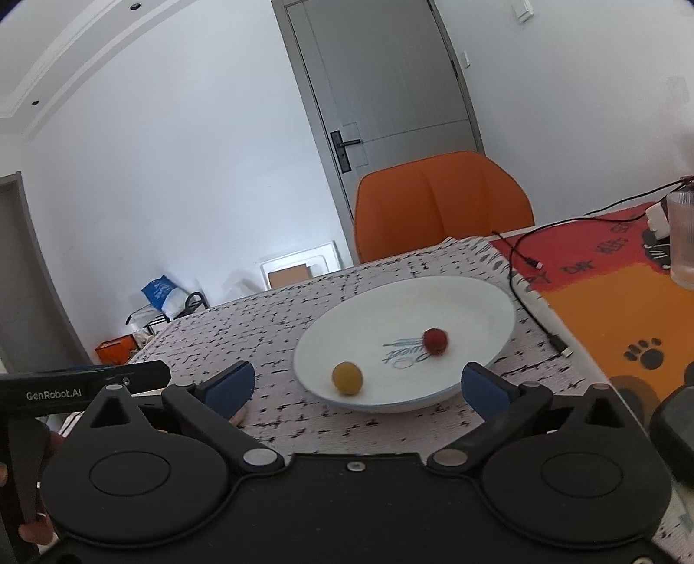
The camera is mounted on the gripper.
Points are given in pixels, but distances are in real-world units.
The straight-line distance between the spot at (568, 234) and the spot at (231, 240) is 1.79 meters.
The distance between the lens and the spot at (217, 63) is 1.43 meters.
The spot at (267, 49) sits 1.42 meters from the camera.
